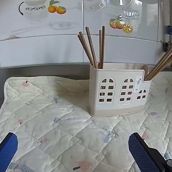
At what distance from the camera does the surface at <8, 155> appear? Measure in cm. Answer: Around 8.1 cm
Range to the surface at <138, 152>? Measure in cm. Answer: Around 9.2 cm
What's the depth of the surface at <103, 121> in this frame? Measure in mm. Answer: Around 372 mm
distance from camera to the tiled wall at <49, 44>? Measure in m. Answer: Around 0.476 m
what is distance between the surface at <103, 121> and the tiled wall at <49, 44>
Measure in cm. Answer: Around 32.7 cm
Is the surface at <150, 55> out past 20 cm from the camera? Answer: Yes
